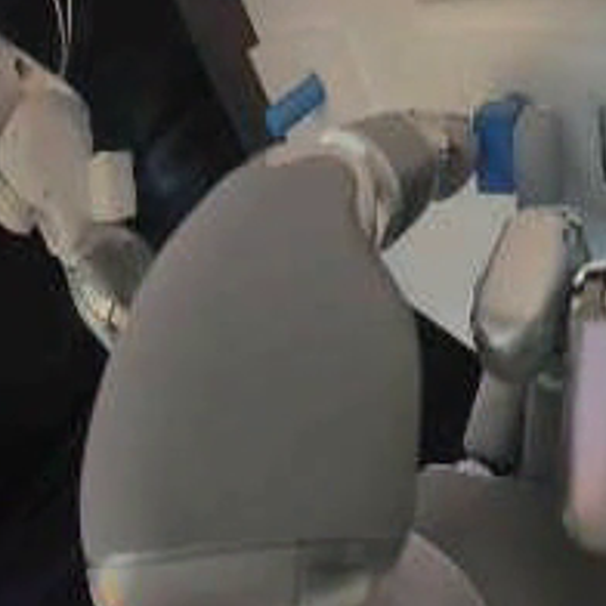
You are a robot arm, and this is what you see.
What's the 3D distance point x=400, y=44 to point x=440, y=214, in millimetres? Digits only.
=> 84
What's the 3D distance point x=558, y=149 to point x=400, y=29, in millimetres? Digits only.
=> 87
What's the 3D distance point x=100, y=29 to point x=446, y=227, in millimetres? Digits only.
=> 590
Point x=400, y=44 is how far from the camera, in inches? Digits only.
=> 7
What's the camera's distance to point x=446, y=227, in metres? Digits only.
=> 0.22
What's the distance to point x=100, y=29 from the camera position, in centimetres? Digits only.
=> 56
